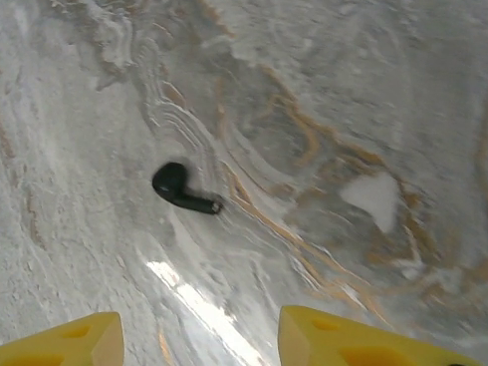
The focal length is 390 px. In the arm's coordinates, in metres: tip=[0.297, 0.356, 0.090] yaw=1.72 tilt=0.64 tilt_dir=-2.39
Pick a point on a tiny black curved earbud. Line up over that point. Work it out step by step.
Tiny black curved earbud: pixel (170, 178)
Spot straight below the gripper: (268, 274)
Error right in the image ≈ -0.040 m
Error up in the image ≈ 0.040 m
Image right, in the arm's axes = (cos(yaw), sin(yaw)) = (cos(1.72), sin(1.72)) = (-0.149, 0.989)
Image up, in the arm's axes = (-sin(yaw), cos(yaw)) = (-0.989, -0.149)
Move = error right × image right + error up × image up = -0.040 × (-0.149, 0.989) + 0.040 × (-0.989, -0.149) = (-0.034, -0.046) m
New position = tip + move = (0.297, 0.356) + (-0.034, -0.046) = (0.263, 0.310) m
Length of the move = √((-0.034)² + (-0.046)²) = 0.057 m
Lined up before moving (within 0.02 m)? 0.057 ≥ 0.02, so no
